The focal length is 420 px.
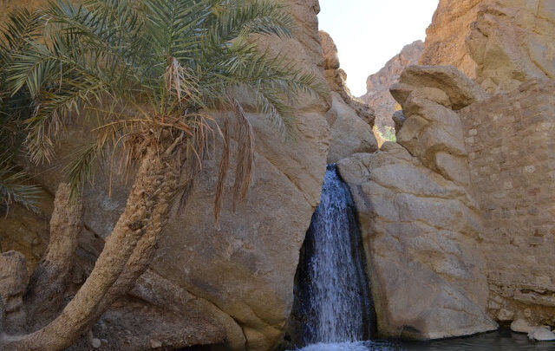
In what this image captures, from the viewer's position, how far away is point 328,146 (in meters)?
8.81

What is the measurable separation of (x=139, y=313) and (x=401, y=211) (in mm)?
6137

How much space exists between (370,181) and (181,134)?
652 cm

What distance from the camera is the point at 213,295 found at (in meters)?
7.02

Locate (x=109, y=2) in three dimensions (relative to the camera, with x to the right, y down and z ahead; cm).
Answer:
(-215, -223, 543)

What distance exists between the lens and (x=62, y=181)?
607 centimetres

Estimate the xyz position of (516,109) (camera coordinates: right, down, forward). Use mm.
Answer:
(5363, -1479, 9484)

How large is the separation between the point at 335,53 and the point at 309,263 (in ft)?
39.2

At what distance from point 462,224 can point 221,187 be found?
671 centimetres

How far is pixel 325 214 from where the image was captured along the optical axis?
1020 cm

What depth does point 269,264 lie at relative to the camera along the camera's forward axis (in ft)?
23.9

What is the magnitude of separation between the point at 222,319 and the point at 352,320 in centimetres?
336

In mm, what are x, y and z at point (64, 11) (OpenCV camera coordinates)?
(-2789, -2147, 5535)

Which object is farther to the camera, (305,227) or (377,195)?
(377,195)

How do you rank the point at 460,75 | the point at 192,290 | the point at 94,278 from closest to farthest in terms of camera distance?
the point at 94,278
the point at 192,290
the point at 460,75

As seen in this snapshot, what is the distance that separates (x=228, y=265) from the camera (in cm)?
707

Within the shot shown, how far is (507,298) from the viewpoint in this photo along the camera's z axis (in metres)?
9.30

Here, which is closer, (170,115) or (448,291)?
(170,115)

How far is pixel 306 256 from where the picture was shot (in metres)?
9.54

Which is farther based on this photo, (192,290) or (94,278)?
(192,290)

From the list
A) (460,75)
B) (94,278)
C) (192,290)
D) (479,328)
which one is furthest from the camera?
(460,75)

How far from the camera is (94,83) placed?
5434 millimetres

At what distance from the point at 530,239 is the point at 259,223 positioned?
586 centimetres
